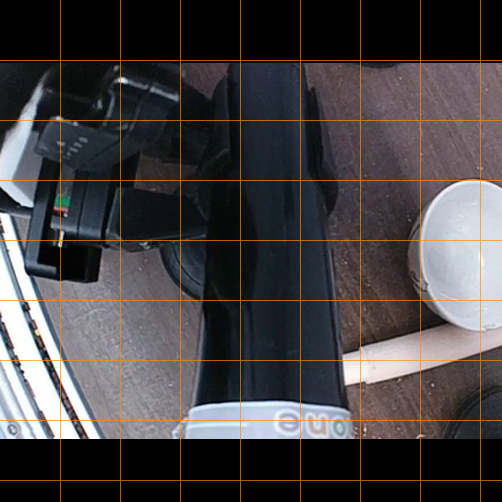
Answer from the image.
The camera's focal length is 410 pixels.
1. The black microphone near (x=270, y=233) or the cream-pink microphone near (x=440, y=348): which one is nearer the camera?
black microphone
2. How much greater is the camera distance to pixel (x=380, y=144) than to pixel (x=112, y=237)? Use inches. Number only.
8.3
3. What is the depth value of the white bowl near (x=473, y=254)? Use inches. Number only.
12.8
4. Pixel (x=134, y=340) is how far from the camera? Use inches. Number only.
12.4
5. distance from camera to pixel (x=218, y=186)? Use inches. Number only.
4.6
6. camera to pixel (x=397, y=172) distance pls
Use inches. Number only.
13.5
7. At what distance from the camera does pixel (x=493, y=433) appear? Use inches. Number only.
12.2
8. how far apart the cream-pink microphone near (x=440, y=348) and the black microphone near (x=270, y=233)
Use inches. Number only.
10.5
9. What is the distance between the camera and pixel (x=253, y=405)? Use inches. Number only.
3.0
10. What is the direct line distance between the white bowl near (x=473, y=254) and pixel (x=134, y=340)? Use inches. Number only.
11.6
